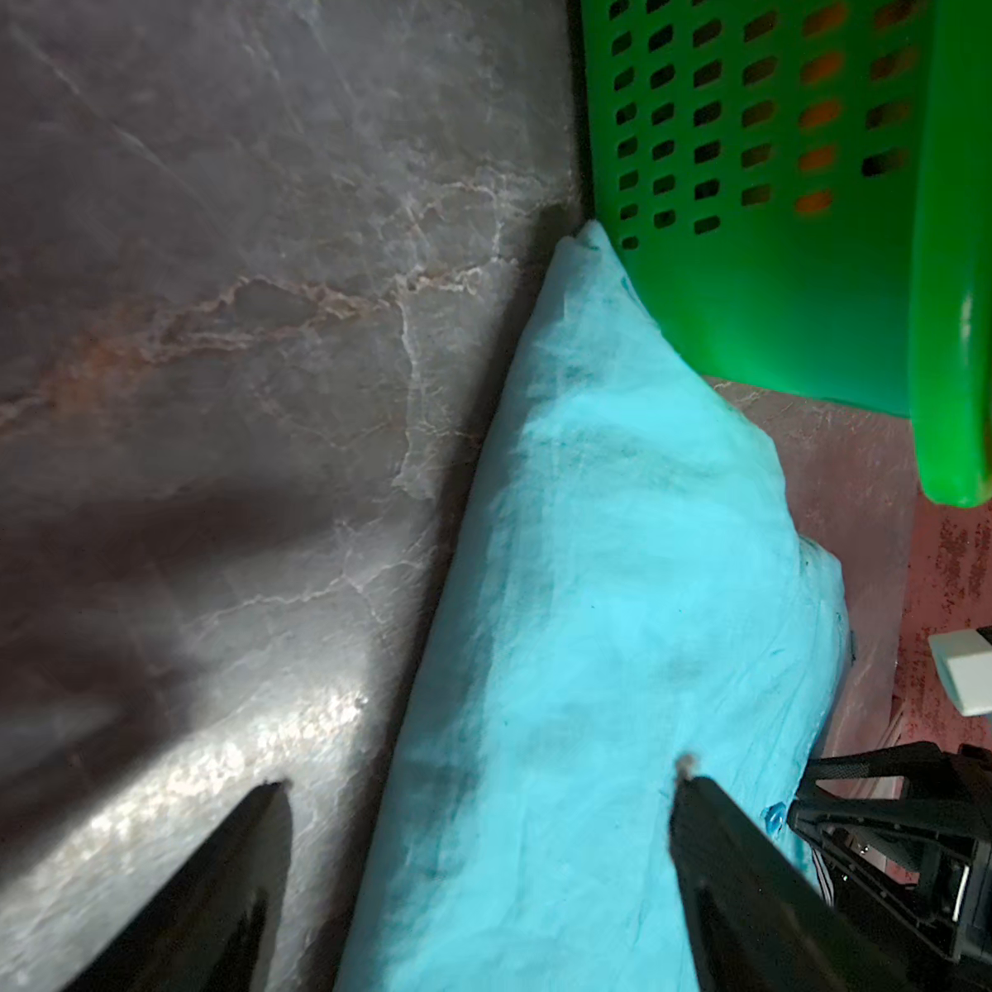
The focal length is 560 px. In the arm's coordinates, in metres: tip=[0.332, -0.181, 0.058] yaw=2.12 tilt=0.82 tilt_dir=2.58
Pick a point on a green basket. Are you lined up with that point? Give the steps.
Green basket: pixel (805, 129)
Where the gripper would land if lowered vertically: (344, 704)
Offset right in the picture ≈ 0.068 m
Offset up in the picture ≈ 0.114 m
Picture right, in the arm's axes = (cos(yaw), sin(yaw)) = (cos(2.12), sin(2.12)) = (-0.522, 0.853)
Picture up, in the arm's axes = (-sin(yaw), cos(yaw)) = (-0.853, -0.522)
Move = offset right × picture right + offset up × picture up = 0.068 × (-0.522, 0.853) + 0.114 × (-0.853, -0.522) = (-0.133, -0.002) m
Goal = tip + move = (0.332, -0.181) + (-0.133, -0.002) = (0.199, -0.183) m
Length of the move = √((-0.133)² + (-0.002)²) = 0.133 m
Lined up (within 0.02 m)? 0.133 ≥ 0.02, so no
